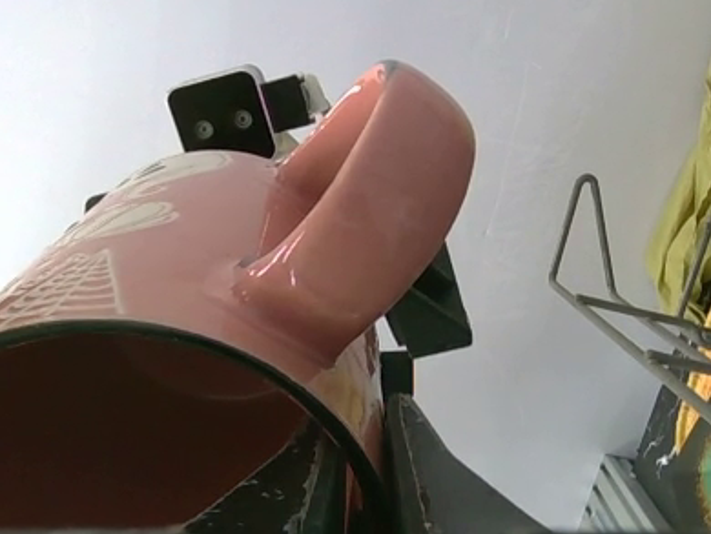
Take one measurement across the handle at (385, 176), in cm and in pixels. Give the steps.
Actual size ~ 4.8 cm
Opposite edges: (268, 321), (451, 96)
Size in pixels = sqrt((451 - 268)**2 + (321 - 96)**2) = 290 px
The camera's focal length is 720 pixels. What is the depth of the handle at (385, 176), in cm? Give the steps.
Depth = focal length * actual size / size in pixels = 720 * 4.8 / 290 = 11.9 cm
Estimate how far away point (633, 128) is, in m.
0.757
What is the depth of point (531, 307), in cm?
81.7
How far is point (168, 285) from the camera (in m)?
0.113
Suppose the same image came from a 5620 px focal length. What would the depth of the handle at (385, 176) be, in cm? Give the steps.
Depth = focal length * actual size / size in pixels = 5620 * 4.8 / 290 = 93.0 cm
